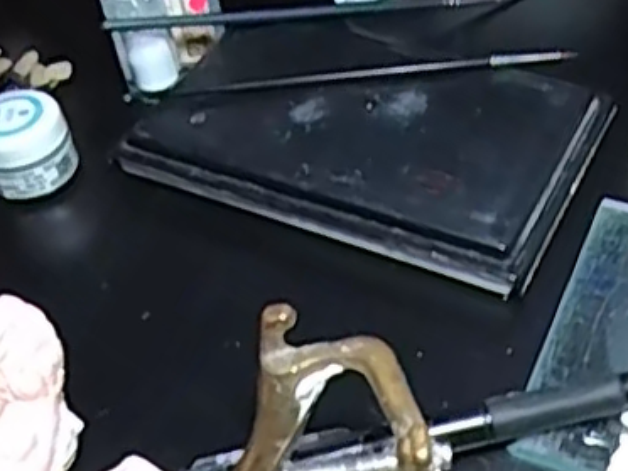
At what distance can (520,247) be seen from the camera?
0.29 metres

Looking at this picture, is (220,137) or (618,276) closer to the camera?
(618,276)

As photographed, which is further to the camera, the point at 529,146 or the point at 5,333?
the point at 529,146

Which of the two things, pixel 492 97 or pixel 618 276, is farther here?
pixel 492 97

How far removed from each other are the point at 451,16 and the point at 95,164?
0.516 ft

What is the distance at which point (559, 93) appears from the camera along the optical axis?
336 millimetres

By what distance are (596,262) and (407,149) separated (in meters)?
0.07

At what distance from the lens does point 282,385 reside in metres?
0.23

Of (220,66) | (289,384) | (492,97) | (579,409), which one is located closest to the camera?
(289,384)

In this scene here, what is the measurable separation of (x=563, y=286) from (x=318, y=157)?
3.58 inches

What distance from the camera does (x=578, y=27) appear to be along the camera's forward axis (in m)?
0.46

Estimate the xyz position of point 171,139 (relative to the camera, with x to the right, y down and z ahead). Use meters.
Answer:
(-0.050, -0.034, 0.343)

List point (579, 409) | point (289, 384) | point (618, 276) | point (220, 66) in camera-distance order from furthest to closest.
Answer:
1. point (220, 66)
2. point (618, 276)
3. point (579, 409)
4. point (289, 384)

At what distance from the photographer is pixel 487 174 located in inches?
12.29

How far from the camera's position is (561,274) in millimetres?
300

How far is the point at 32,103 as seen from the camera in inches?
13.85

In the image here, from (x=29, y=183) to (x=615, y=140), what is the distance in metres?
0.21

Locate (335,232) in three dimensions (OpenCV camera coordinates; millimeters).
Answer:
(7, -1, 317)

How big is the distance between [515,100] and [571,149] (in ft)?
0.09

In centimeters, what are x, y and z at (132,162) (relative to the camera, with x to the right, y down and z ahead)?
(-6.5, -2.6, 35.3)

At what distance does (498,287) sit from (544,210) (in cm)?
3.1

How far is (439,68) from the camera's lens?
13.78 inches

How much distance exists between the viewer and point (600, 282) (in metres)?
0.30
